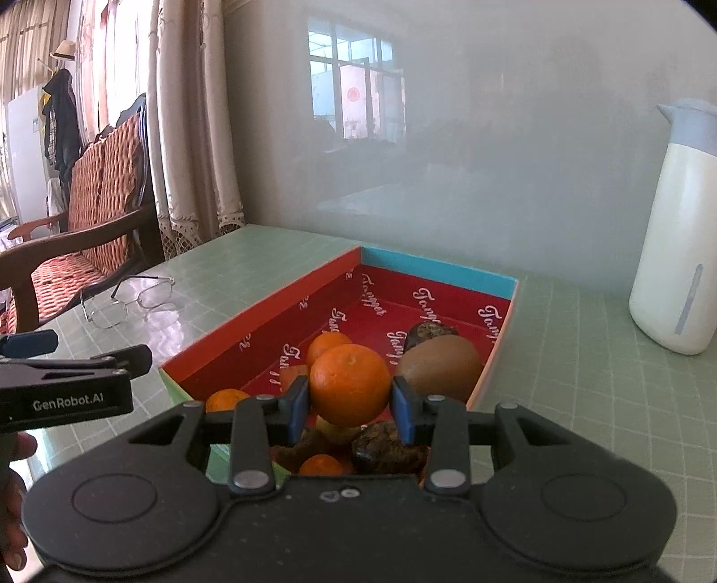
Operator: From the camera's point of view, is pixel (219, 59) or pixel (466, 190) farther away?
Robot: pixel (219, 59)
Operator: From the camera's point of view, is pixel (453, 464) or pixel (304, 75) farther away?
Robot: pixel (304, 75)
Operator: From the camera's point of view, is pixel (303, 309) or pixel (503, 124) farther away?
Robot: pixel (503, 124)
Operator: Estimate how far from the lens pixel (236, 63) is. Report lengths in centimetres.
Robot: 57.3 cm
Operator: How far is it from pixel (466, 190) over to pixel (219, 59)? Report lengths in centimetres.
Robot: 56.7 cm
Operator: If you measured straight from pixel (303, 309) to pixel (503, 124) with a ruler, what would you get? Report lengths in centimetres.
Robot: 35.6 cm
